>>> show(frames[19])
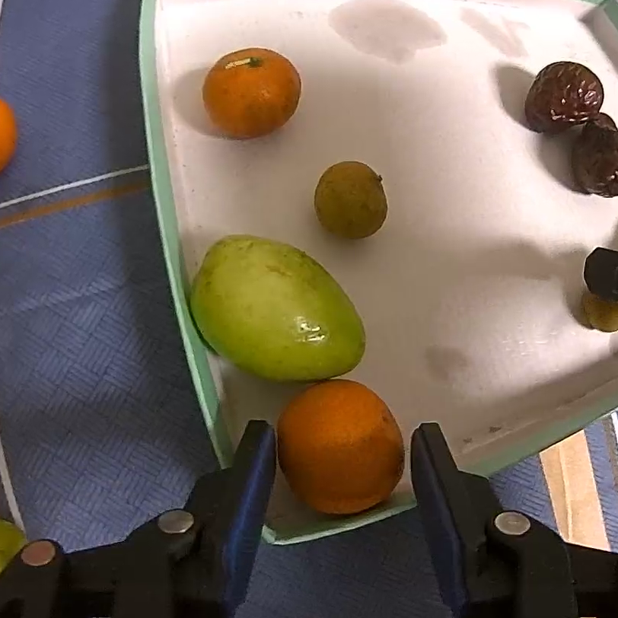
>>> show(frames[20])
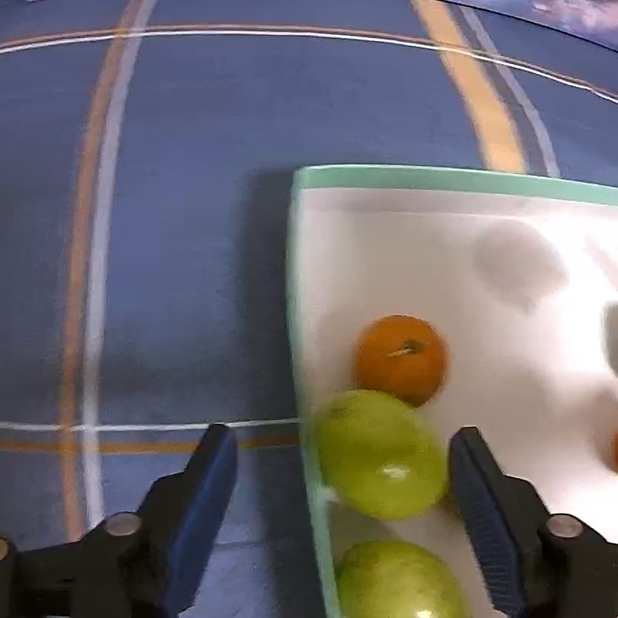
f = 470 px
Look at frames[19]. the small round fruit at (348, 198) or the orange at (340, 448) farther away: The small round fruit
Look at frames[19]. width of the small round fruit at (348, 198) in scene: 0.9 inches
